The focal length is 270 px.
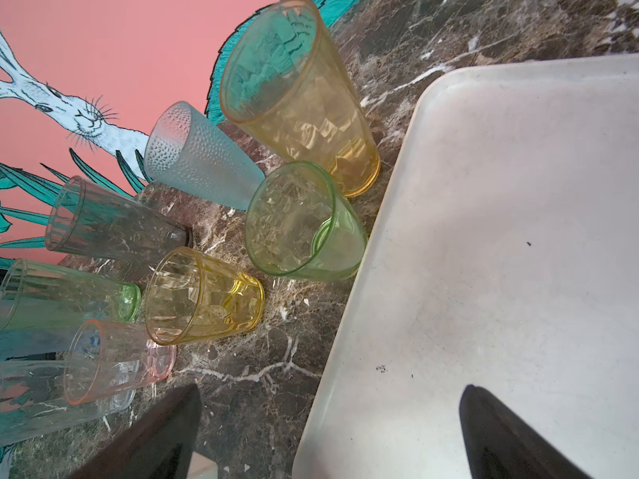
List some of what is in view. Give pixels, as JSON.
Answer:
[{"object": "short green glass", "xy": [300, 220]}]

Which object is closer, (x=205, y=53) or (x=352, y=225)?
(x=352, y=225)

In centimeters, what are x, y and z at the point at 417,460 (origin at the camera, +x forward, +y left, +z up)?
(18.9, -7.2, -15.1)

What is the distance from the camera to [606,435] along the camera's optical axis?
5.74 inches

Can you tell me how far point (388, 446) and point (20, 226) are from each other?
2.577 feet

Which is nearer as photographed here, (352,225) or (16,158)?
(352,225)

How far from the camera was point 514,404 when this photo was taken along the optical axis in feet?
0.560

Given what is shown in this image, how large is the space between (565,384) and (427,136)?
20.5 cm

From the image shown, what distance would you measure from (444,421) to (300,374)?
0.130 metres

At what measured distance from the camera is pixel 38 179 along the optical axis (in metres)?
0.494

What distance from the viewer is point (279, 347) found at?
0.920 feet

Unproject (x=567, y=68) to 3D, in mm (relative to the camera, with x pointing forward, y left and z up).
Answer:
(201, -187, 121)

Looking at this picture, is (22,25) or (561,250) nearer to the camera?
(561,250)

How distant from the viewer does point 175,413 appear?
8.1 centimetres

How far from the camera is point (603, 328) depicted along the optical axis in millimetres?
158

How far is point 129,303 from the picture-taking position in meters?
0.446

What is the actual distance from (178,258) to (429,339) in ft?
0.785

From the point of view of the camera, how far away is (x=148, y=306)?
26.5 cm
